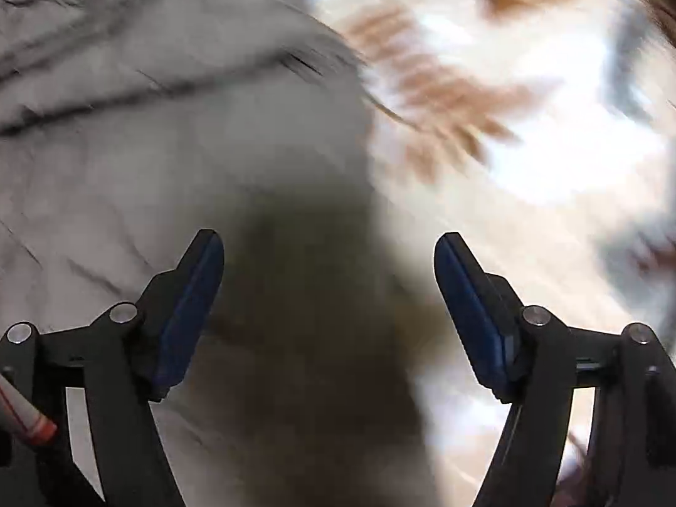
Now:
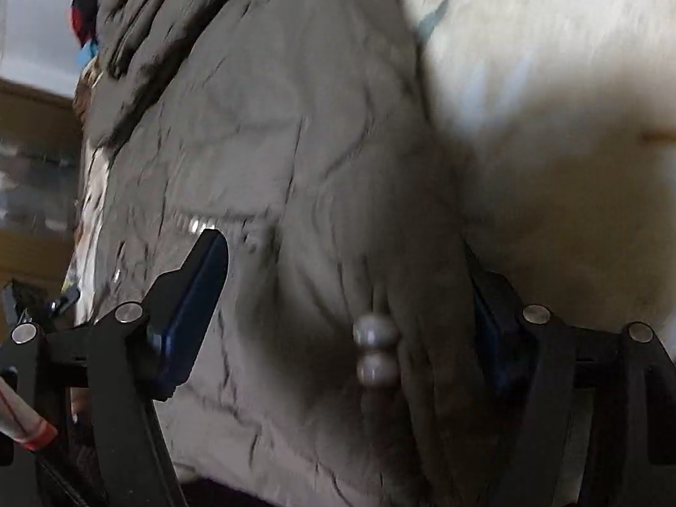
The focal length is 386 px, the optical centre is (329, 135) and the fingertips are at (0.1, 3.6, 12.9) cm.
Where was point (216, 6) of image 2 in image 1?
[139, 97]
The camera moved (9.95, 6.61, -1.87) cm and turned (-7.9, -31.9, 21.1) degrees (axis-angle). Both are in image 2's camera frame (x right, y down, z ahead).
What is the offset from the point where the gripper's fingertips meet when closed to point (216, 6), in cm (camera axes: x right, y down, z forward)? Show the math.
Match in image 1: (139, 97)
Lens distortion: significant, but it mostly cancels in the depth
Corrected for the turn = (139, 97) rotated by (7.9, 31.9, -21.1) degrees = (352, 76)
Disparity in x = 352 − 216 = 136 px
Pixels from centre = 352 − 329 = 23 px
Depth = (focal length × move right − pixels from centre × move ahead) / disparity = (386 × 9.95 − 23 × (-1.87)) / 136 = (3840.7 − (-43.01)) / 136 = 3883.71 / 136 = 28.6 cm
Right of the camera ≈ -9.0 cm
Down from the camera ≈ -10.2 cm
Offset = (right, down, depth) − fingertips = (-9.0, -10.2, 28.6) − (0.1, 3.6, 12.9) = (-9.1, -13.8, 15.7) cm
Between the fingers? no
